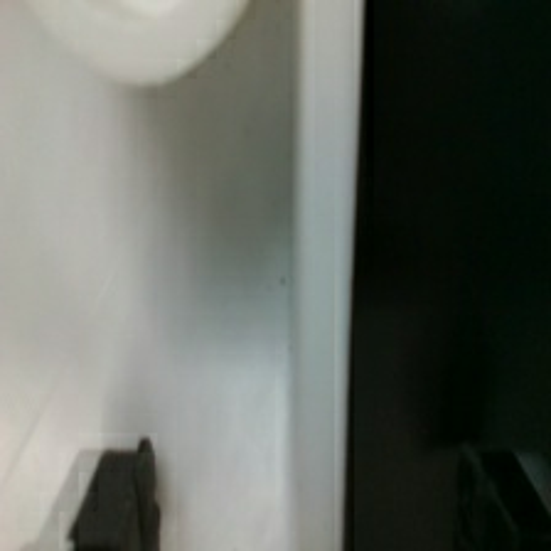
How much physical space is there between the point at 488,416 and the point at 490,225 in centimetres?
2.6

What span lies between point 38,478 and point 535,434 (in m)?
0.115

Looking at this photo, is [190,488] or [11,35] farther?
[190,488]

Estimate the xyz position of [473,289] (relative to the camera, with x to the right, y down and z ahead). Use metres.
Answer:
(0.042, 0.002, 0.083)

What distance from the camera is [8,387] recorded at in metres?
0.083

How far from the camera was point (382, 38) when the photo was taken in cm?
7.1

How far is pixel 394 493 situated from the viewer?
0.306 ft

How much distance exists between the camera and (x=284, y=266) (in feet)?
0.259

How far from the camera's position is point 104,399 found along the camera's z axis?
0.083 metres

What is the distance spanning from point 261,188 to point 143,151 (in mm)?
23

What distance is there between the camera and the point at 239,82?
72 mm

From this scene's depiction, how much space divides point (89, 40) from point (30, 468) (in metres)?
0.056

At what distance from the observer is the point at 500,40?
73 mm

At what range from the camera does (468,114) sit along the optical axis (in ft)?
0.249

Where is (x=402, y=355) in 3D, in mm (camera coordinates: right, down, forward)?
(27, 11, 86)

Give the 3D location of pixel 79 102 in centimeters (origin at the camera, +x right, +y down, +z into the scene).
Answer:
(-3.7, -1.8, 7.2)

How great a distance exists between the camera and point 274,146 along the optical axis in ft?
0.246

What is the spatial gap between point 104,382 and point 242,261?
3.4cm

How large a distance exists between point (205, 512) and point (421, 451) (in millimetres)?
51
